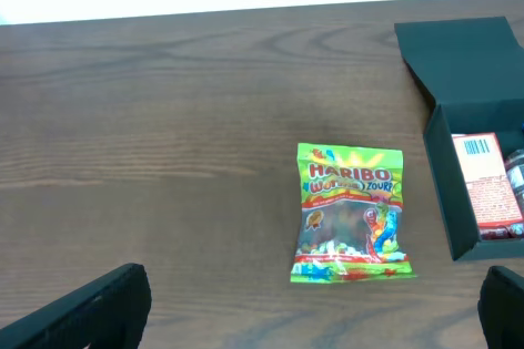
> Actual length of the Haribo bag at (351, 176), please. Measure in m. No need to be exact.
Around 0.17 meters, longest side.
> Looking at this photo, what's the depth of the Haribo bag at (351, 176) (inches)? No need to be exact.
About 18 inches from the camera.
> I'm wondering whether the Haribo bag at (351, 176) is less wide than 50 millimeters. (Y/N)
N
